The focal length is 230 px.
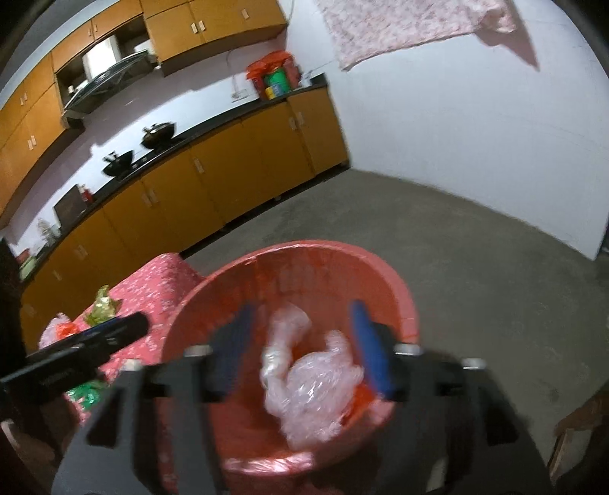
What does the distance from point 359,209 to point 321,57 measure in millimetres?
1204

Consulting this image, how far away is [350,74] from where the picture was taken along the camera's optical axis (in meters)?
1.203

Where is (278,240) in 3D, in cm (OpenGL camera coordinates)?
(-14.5, 4.0, -133.2)

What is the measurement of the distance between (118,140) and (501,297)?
2.635 meters

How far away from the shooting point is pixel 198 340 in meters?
0.247

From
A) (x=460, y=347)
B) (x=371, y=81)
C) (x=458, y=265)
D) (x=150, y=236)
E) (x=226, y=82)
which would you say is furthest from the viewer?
(x=226, y=82)

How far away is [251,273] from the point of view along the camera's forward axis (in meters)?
0.307

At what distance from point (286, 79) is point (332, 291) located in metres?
1.968

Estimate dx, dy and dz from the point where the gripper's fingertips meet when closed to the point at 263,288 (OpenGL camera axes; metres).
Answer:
(-0.055, -0.019, -0.187)

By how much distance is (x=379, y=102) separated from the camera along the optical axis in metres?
1.173

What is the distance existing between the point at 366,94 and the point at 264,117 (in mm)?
704

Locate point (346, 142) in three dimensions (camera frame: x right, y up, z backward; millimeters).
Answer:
(344, 846, -1733)

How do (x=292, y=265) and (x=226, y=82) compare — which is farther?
(x=226, y=82)

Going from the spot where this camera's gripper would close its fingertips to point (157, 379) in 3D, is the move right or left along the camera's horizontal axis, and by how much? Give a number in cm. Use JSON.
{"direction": "left", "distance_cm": 5.2}

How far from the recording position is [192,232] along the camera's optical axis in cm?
152.9

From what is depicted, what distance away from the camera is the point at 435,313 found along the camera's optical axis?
61.7cm

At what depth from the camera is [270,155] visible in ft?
5.089

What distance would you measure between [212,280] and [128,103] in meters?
2.157

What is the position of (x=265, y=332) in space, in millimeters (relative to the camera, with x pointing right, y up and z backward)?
(-56, -123, -323)

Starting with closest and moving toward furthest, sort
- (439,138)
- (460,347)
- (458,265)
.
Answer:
1. (460,347)
2. (458,265)
3. (439,138)

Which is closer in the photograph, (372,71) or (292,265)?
(292,265)

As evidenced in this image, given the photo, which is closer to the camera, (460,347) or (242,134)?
(460,347)

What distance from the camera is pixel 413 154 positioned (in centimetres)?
120.1

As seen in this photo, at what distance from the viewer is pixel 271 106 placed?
55.46 inches

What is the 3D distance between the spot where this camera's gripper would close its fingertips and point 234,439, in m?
0.172

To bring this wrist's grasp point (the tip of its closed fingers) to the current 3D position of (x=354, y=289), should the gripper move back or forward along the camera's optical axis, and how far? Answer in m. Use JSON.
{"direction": "forward", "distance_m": 0.138}

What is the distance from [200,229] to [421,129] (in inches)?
61.11
